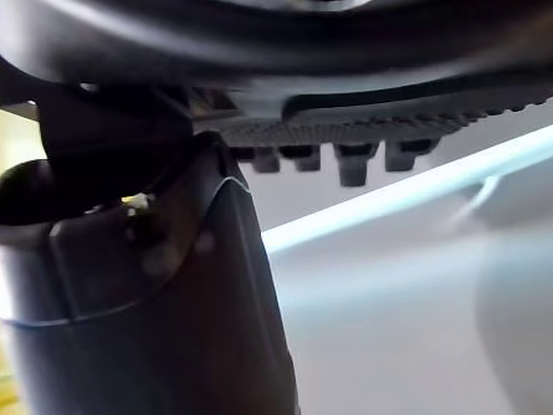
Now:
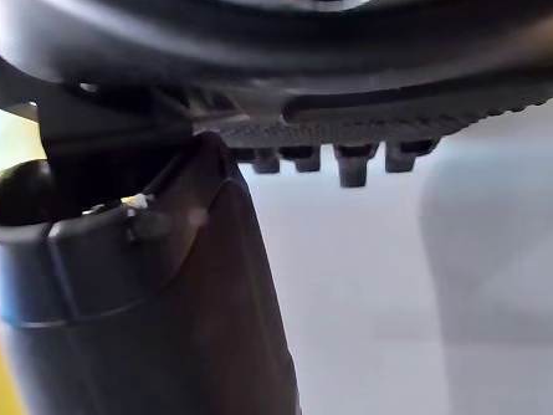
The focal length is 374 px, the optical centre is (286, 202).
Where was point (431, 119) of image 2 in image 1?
on the gripper
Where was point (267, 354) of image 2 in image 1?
on the gripper
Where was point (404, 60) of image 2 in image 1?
on the gripper
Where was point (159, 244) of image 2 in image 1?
on the gripper
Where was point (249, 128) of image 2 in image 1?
on the gripper
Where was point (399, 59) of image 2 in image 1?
on the gripper
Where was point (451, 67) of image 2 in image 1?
on the gripper
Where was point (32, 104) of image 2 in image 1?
on the gripper
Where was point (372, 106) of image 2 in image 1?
on the gripper
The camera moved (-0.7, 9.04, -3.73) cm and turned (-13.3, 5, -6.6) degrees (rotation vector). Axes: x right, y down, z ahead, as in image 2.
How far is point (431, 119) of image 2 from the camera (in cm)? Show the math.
Same point in image 1: it moves with the camera, so can't triangulate
Depth by eye ≈ 7.2 cm
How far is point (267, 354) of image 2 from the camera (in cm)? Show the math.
Same point in image 1: it moves with the camera, so can't triangulate
Depth by eye ≈ 7.0 cm
